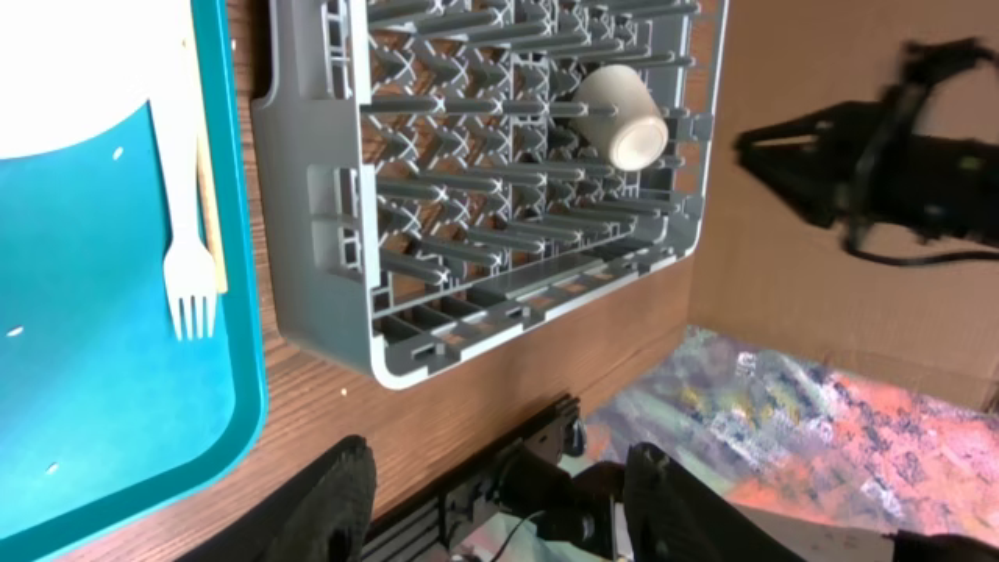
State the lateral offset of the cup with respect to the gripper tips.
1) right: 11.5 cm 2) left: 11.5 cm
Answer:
1
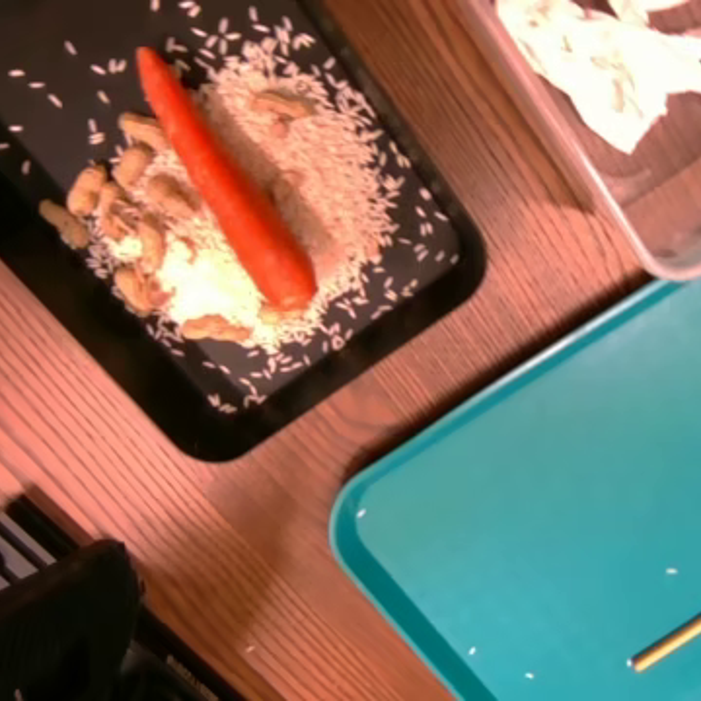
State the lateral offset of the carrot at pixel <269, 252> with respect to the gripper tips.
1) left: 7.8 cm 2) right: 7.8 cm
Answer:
1
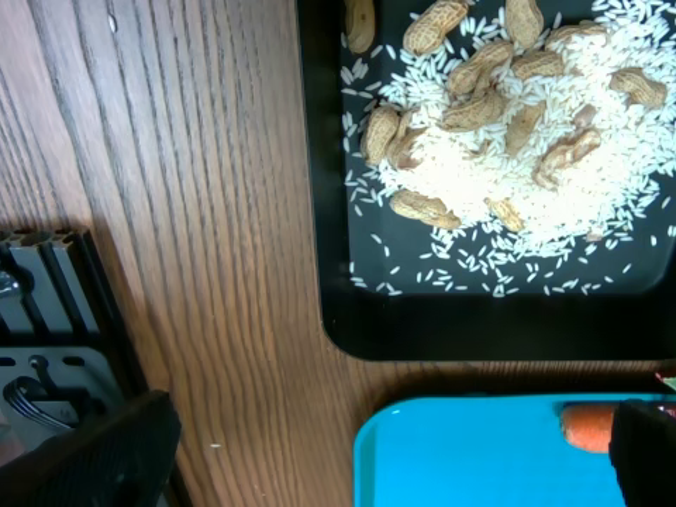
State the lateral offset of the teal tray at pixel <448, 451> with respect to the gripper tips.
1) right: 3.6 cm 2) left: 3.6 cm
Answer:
1
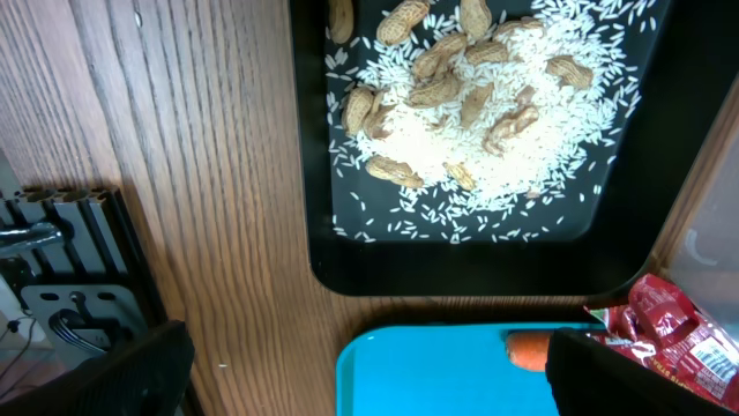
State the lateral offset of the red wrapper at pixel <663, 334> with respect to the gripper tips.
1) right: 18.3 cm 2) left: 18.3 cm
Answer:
1
